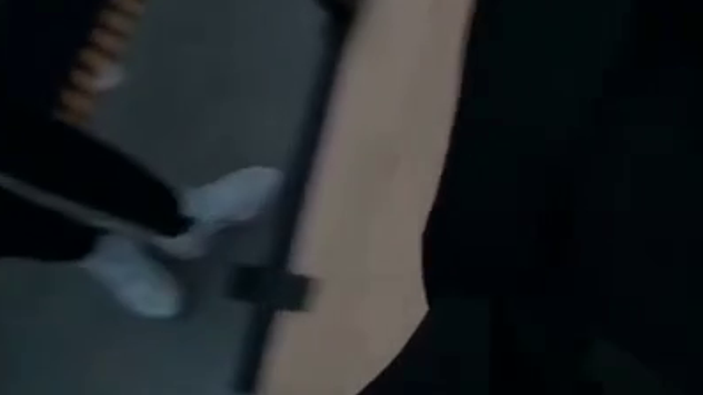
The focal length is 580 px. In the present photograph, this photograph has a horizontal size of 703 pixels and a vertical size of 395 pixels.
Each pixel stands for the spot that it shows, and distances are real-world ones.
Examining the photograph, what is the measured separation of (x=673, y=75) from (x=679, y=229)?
108 mm

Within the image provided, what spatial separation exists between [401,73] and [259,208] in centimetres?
98.2

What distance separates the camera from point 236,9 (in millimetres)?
1598

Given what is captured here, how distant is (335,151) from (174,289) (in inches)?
40.58

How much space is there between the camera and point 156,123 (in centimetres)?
155.1

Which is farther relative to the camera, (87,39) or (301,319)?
(87,39)

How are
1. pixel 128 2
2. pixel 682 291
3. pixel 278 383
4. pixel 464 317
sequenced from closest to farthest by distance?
pixel 464 317 → pixel 682 291 → pixel 278 383 → pixel 128 2

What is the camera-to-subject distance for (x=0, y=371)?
1480mm

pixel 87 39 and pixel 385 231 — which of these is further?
pixel 87 39

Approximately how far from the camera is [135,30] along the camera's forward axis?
5.481 ft

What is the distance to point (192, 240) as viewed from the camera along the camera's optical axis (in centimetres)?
136.9

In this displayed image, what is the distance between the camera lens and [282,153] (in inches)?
55.67

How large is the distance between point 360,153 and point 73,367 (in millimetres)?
1262

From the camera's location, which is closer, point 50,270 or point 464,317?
point 464,317

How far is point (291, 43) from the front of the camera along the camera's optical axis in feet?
4.968

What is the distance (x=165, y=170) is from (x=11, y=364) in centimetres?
57.7

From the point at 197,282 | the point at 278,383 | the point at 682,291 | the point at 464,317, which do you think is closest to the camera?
the point at 464,317

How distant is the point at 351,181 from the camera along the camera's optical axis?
16.63 inches

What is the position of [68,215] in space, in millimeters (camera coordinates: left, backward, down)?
(526, -1156, 33)

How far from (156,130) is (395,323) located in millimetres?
1298

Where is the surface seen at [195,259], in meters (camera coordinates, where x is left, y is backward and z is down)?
(0.361, -1.419, 0.146)

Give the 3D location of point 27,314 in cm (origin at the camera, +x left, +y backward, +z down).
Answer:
(77.8, -150.7, 28.4)

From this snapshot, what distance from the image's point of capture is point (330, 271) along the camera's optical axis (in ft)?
1.334
